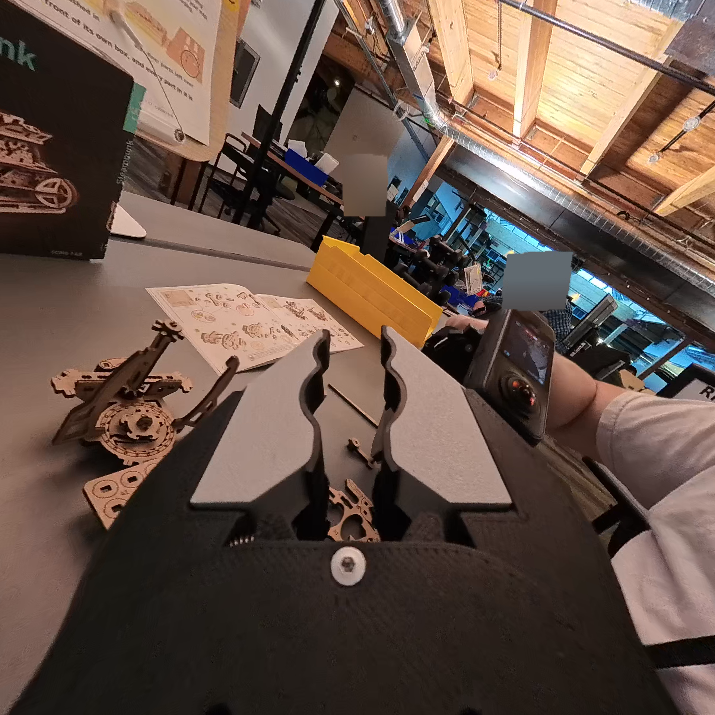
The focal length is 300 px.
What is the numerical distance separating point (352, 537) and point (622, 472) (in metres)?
0.34

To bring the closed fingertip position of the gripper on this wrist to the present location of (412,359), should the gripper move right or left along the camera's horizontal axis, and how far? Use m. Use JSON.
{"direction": "right", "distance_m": 0.020}

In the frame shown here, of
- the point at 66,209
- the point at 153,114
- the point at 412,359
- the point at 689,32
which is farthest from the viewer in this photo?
the point at 689,32

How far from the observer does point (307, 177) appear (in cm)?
229.6

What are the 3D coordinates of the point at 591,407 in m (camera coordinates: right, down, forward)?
(0.294, 0.063, 0.377)

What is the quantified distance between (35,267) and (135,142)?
180.55 inches

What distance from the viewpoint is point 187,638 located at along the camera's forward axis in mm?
43

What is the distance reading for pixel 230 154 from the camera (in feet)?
6.97

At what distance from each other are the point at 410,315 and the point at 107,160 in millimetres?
463

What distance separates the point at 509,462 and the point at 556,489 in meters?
0.01

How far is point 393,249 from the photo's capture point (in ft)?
15.28

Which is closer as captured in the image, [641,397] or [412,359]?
[412,359]

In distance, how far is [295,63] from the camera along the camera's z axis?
1599 millimetres

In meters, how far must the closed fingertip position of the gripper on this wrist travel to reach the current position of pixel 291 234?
4.56

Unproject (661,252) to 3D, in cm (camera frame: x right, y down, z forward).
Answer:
(451.5, -155.7, 445.4)

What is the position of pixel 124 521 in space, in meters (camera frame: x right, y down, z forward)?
(-0.047, 0.033, 0.061)

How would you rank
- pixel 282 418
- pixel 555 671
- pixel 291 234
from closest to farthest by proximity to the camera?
pixel 555 671, pixel 282 418, pixel 291 234

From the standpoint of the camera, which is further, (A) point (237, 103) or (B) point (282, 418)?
(A) point (237, 103)

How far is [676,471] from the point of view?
305 mm

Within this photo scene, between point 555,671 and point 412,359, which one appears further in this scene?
point 412,359

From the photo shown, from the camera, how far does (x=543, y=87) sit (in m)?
4.07

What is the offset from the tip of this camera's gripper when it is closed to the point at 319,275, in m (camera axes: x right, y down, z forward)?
(-0.080, -0.160, 0.484)

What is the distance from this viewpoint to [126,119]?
253mm

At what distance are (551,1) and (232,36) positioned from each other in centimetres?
426.8

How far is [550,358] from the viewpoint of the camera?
0.621ft

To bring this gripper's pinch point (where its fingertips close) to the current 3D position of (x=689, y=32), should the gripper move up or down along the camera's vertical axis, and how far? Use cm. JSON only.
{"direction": "up", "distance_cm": 181.1}

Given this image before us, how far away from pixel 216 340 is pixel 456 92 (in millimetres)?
6411
